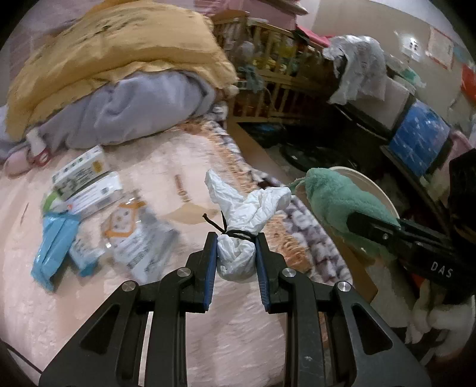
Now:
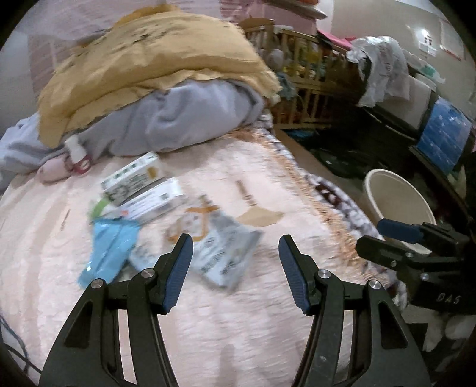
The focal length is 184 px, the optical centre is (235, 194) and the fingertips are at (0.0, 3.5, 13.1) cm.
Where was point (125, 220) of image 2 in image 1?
[69, 214]
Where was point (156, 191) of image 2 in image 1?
[97, 185]
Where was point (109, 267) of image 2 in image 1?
[54, 259]
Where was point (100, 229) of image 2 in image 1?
[48, 223]
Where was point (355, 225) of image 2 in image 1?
[298, 227]
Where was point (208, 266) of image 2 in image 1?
[134, 263]
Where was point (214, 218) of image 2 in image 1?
[141, 214]
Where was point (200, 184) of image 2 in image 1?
[140, 178]
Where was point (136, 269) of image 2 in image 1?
[77, 262]
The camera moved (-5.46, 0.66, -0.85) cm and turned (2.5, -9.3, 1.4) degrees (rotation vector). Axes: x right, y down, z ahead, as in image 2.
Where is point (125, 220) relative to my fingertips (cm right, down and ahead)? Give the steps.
Same point in image 1: (69, 214)
Lens distortion: too large to triangulate
Estimated depth ≈ 23.6 cm
Right of the camera ≈ -16.2 cm
Down from the camera ≈ 3.8 cm
Offset = (right, down, depth) - fingertips = (-16.2, 3.8, 23.6) - (0.0, 3.5, 13.1) = (-16.2, 0.3, 10.5) cm
Would the fingertips close on that exact spot? no
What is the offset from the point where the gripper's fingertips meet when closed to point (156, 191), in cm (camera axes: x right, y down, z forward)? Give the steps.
Same point in image 1: (97, 185)
Lens distortion: too large to triangulate
Estimated depth ≈ 28.9 cm
Right of the camera ≈ -13.3 cm
Down from the camera ≈ -0.6 cm
Offset = (right, down, depth) - fingertips = (-13.3, -0.6, 28.9) - (0.0, 3.5, 13.1) = (-13.3, -4.1, 15.8) cm
Would the fingertips close on that exact spot? no
